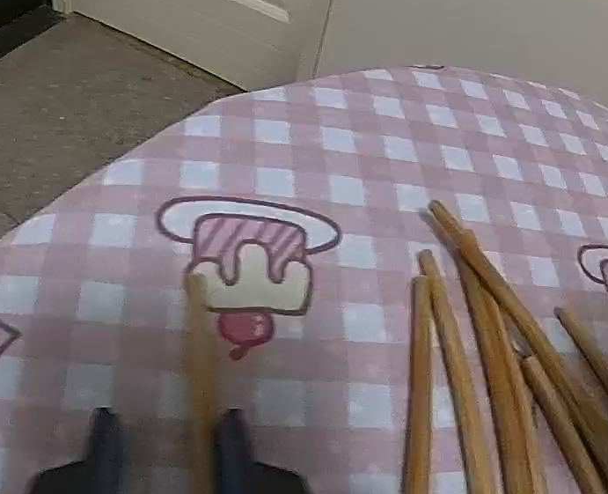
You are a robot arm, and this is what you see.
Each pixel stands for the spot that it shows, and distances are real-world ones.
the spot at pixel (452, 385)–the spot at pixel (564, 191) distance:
0.111 metres
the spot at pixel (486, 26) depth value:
0.409 metres
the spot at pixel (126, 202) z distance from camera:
0.156 metres
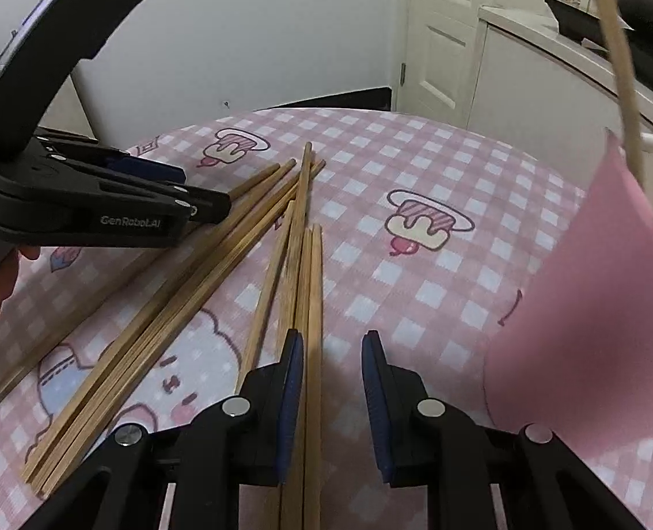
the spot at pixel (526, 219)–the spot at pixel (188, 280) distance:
0.199 metres
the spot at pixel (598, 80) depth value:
0.247 metres
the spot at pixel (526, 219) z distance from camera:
0.195 metres
